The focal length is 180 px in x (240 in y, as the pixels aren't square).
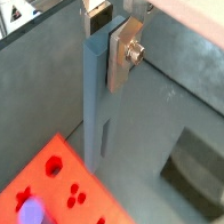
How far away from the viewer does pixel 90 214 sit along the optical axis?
32.7 cm

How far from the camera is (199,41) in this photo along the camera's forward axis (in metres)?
0.53

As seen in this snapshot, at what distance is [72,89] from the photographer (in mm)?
450

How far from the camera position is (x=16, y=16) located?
49.1 centimetres

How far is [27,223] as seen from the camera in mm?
220

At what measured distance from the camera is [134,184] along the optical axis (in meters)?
0.41

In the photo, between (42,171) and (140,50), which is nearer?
(140,50)

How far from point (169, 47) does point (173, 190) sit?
322mm

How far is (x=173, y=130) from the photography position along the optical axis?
1.597 ft

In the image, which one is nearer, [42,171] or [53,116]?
[42,171]

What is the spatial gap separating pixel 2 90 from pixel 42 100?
0.280 ft

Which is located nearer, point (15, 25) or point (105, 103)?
point (105, 103)

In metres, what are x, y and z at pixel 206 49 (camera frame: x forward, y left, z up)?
(0.527, -0.265, 0.132)

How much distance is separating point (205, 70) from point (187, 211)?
297 millimetres

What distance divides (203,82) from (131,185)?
1.011ft

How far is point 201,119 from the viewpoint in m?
0.51

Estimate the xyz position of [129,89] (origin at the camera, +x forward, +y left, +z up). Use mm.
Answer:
(542, -52, 50)
